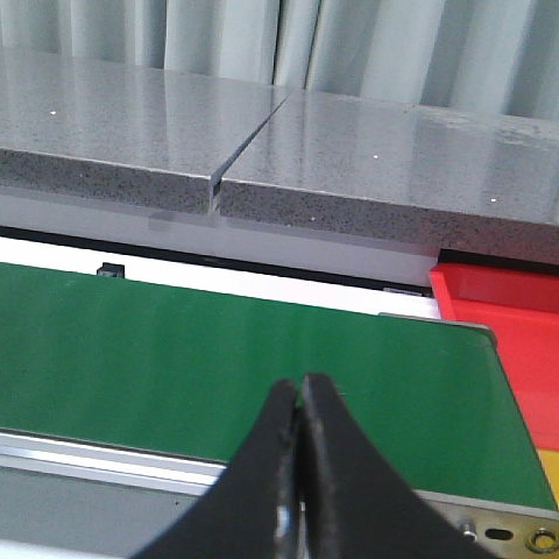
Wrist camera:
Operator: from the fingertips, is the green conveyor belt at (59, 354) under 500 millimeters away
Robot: yes
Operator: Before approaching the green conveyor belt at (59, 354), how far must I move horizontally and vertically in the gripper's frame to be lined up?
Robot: left by 130 millimeters; down by 82 millimeters
